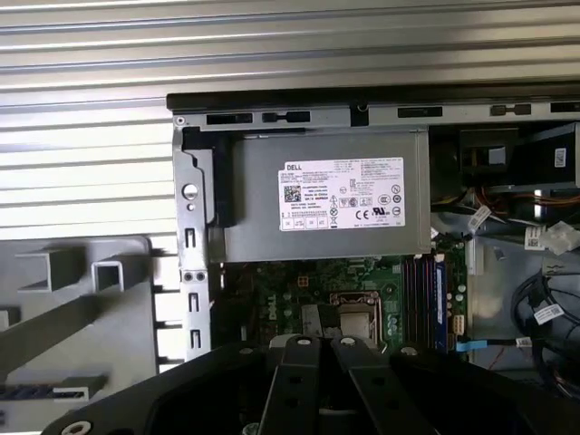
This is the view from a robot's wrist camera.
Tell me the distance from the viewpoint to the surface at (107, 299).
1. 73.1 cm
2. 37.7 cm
2
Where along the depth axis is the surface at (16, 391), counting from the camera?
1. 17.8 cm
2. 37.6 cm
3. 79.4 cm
2
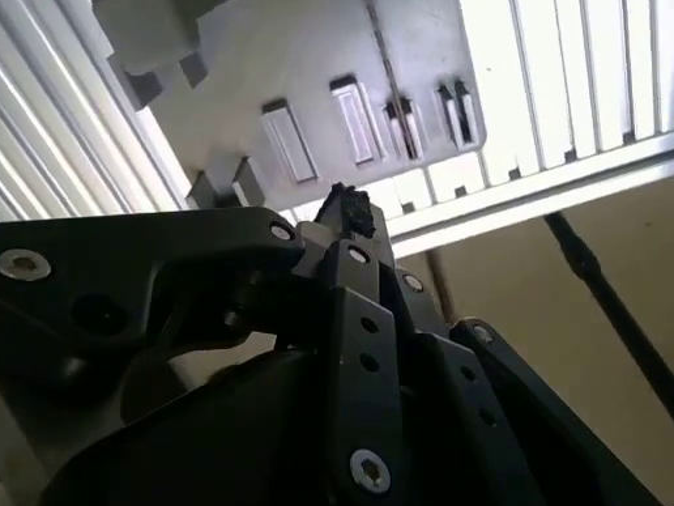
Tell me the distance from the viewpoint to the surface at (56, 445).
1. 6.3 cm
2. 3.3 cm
1
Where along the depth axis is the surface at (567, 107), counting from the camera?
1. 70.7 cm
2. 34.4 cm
2
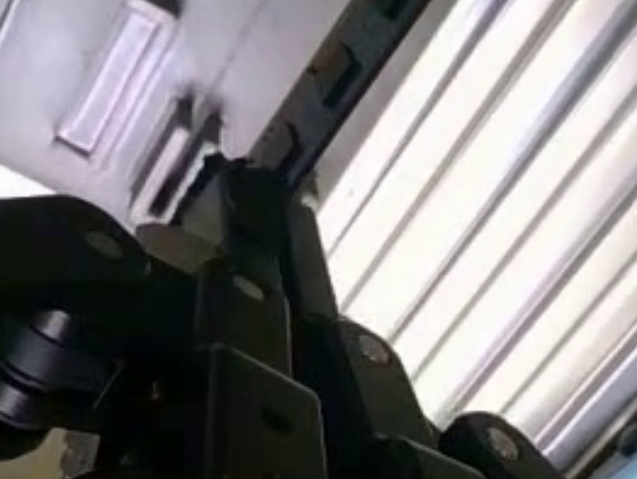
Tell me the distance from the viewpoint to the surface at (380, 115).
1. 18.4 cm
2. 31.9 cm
2
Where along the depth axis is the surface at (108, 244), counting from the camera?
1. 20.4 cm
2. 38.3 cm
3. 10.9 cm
3
